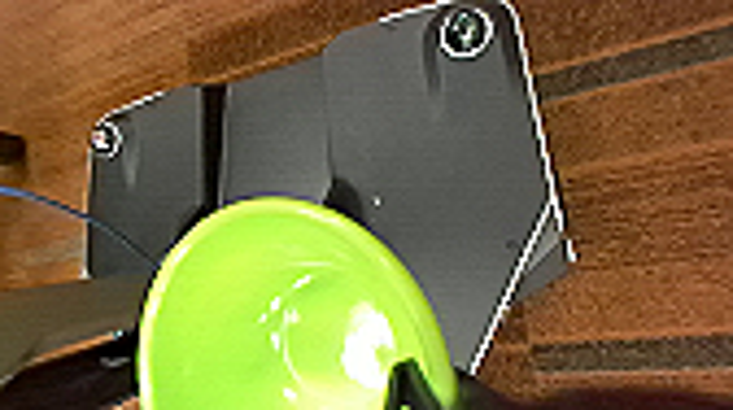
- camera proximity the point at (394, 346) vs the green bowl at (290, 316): point at (394, 346)
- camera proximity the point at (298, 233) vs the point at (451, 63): point at (298, 233)
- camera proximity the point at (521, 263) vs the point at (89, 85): point at (521, 263)
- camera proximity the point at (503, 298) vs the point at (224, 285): point at (224, 285)
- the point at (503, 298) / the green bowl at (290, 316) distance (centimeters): 26.4
